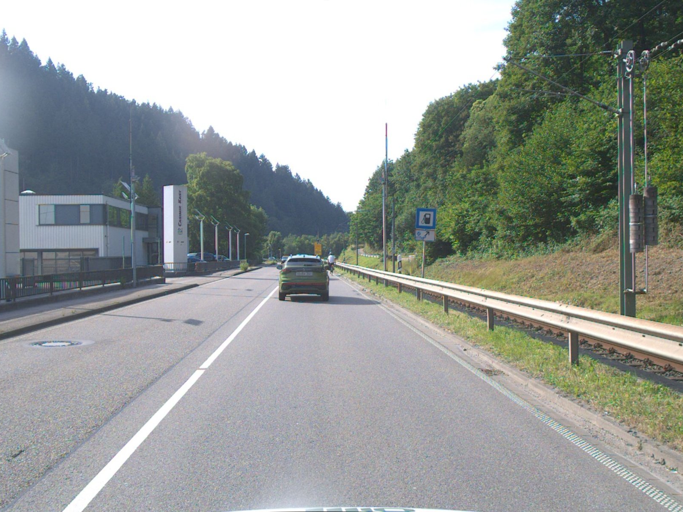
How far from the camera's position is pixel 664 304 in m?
21.6

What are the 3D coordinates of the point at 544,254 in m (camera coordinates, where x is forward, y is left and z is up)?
(41.22, -12.03, 0.05)

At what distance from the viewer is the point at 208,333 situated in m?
13.3

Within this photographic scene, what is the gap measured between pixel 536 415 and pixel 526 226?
39535mm

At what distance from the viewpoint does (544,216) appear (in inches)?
1640

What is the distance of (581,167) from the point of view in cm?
3571

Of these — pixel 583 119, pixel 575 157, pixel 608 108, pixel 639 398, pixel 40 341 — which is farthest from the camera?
pixel 583 119

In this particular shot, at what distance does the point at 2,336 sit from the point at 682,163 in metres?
24.8

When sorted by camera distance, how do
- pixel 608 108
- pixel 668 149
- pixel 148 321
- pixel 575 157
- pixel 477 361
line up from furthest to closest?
pixel 575 157 → pixel 668 149 → pixel 608 108 → pixel 148 321 → pixel 477 361

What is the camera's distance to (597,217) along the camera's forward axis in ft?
113

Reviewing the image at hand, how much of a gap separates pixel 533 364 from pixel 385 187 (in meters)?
20.8

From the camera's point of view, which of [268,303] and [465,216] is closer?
[268,303]

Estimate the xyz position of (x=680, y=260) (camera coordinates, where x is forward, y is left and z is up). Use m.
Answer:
(24.63, -11.95, -0.17)

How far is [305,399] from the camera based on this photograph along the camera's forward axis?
7304mm

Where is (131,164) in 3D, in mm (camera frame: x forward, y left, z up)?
(28752, 8853, 3659)

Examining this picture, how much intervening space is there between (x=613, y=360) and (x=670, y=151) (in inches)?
855

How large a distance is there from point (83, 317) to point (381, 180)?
51.7 ft

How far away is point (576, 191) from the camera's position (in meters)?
35.9

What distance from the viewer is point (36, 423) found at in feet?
20.3

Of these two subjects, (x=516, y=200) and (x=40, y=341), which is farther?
(x=516, y=200)

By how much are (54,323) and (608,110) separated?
1622 cm

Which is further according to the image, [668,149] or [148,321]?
[668,149]

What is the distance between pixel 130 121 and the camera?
28663 mm
